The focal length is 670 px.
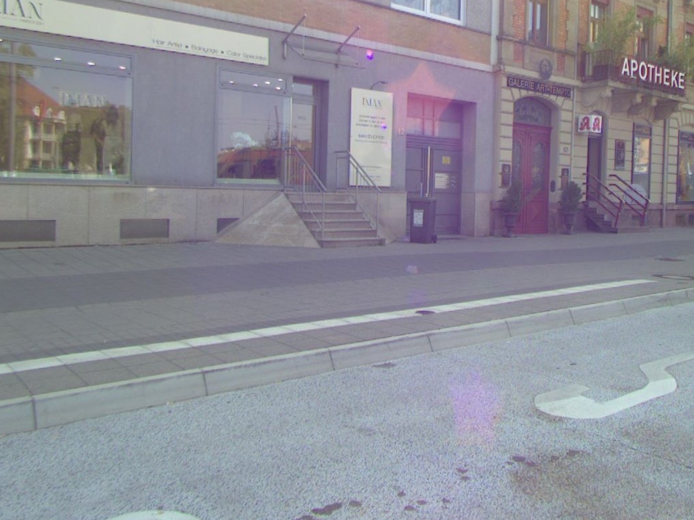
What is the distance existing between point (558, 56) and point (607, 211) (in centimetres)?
486

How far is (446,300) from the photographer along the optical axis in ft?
23.6

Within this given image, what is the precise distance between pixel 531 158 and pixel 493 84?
2.71m

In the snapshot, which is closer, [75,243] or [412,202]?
[75,243]

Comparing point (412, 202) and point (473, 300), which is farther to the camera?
point (412, 202)

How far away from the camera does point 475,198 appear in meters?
18.1

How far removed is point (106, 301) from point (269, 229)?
6378mm

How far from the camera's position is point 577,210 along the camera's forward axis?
784 inches

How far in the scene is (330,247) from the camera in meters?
13.0

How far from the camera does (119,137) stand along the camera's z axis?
1399cm

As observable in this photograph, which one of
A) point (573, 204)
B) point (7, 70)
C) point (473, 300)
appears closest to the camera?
point (473, 300)

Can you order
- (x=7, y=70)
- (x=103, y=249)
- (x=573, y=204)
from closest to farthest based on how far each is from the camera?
(x=103, y=249) → (x=7, y=70) → (x=573, y=204)

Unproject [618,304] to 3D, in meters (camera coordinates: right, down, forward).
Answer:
(3.01, 0.47, 7.34)

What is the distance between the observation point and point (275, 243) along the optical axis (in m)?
13.3

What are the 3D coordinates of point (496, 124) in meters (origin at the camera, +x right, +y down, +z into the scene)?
(4.19, -3.64, 18.33)

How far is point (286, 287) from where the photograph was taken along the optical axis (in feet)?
28.2

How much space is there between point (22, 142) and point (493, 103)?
13432mm

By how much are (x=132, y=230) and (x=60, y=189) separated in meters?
1.45

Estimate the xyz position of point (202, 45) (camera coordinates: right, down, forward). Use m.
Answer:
(-2.86, -4.10, 13.25)

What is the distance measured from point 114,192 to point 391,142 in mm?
6610

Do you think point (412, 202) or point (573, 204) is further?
point (573, 204)

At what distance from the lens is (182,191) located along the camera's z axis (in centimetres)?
1332

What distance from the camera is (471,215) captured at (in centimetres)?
1838
